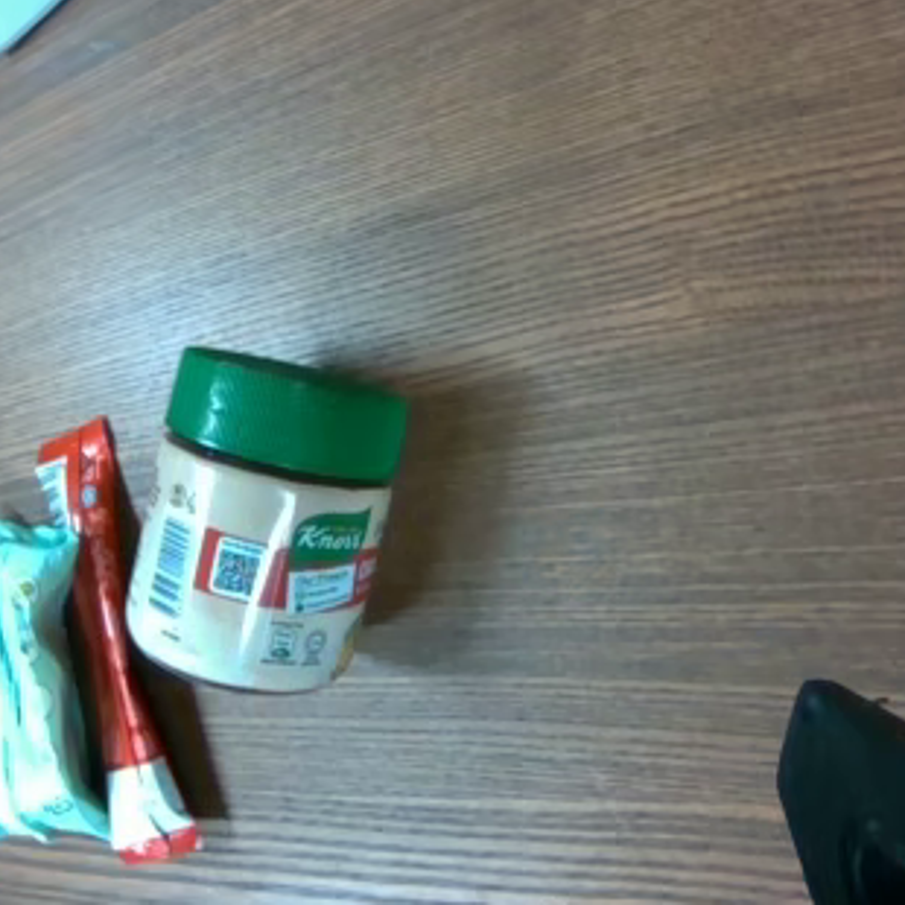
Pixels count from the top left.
The true width of the round green lid at x=272, y=413 is 27mm.
Measured end to end, the round green lid at x=272, y=413 is approximately 61mm.
